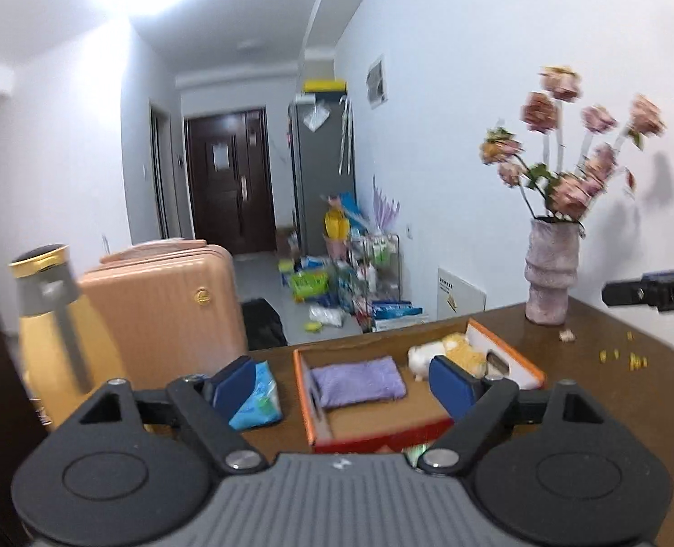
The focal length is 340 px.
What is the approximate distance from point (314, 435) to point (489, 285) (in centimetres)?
113.1

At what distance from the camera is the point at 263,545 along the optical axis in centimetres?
3.7

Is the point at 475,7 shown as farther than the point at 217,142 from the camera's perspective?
No

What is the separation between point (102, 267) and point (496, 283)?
1263mm

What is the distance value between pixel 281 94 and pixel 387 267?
3358 millimetres

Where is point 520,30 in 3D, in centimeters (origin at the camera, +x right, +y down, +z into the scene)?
(58.4, -78.8, 76.1)

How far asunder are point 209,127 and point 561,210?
4.668m

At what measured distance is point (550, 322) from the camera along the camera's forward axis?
658mm

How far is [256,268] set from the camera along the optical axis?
4136 millimetres

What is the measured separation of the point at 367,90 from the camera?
7.606ft

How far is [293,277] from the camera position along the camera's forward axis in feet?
9.663

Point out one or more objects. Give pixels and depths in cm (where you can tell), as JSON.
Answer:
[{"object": "brown table", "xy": [617, 401], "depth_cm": 37.7}, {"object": "orange-rimmed cardboard box", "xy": [305, 397], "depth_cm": 42.3}, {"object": "folded purple cloth", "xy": [358, 378], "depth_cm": 50.8}, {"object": "yellow thermos", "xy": [50, 333]}, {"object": "blue tissue pack", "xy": [257, 397]}]

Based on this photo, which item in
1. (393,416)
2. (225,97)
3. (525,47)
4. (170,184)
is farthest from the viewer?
(225,97)

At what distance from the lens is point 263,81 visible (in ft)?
13.446

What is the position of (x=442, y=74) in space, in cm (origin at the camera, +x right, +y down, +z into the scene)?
(47.7, -91.4, 130.7)

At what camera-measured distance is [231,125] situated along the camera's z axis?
13.845ft

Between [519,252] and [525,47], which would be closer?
[525,47]

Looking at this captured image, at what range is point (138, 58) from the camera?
88.95 inches
